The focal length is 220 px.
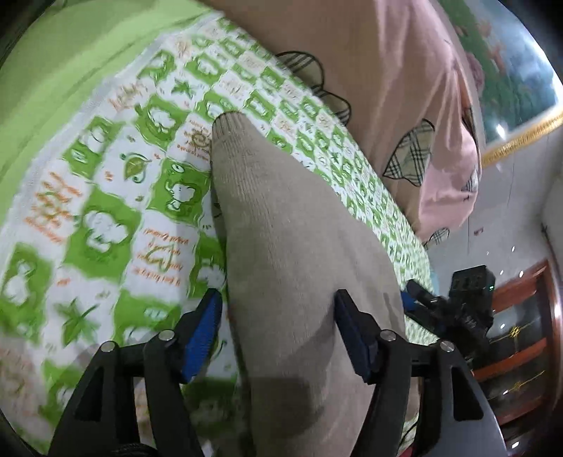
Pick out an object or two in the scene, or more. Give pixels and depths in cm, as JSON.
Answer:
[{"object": "green-checked bedsheet", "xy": [106, 218], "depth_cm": 9.2}]

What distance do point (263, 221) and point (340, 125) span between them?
13.53 inches

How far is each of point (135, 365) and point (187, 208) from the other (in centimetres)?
10.4

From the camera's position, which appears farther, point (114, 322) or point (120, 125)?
point (120, 125)

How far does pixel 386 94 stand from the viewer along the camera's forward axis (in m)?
0.309

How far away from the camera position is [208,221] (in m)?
0.149

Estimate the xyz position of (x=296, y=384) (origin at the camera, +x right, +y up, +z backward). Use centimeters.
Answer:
(1.0, -7.8, -9.5)

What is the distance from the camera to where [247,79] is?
21.6cm

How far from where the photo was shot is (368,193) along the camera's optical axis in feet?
1.478

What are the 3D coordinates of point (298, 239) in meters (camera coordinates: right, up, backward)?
(0.012, -0.002, -0.126)

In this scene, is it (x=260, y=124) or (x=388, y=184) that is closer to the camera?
(x=260, y=124)

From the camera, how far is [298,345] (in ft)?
0.336

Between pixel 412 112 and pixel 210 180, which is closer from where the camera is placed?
pixel 210 180

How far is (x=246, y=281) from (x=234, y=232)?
3.1 cm

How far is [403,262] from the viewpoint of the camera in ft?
1.615

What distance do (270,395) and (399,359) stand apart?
74mm

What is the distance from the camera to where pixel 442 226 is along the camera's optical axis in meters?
0.733

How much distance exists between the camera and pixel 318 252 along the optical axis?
132 mm
